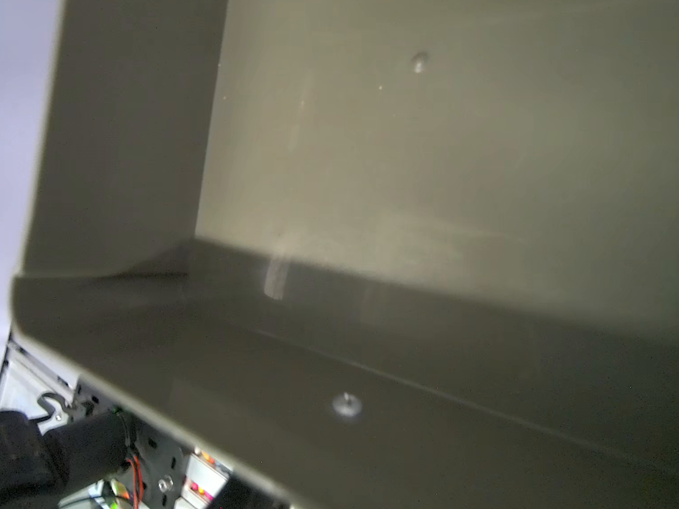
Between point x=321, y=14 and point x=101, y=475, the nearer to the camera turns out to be point x=321, y=14.
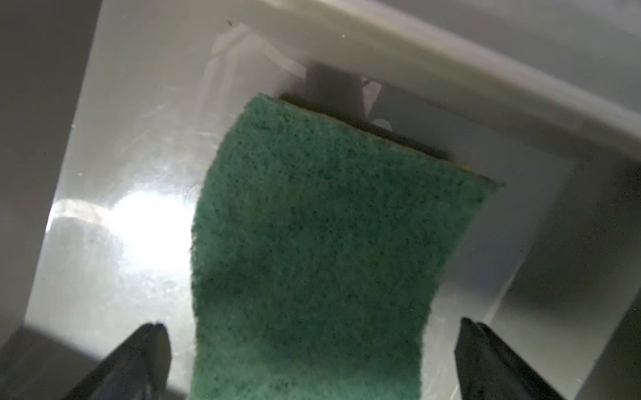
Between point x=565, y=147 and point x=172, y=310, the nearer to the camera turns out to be point x=565, y=147.
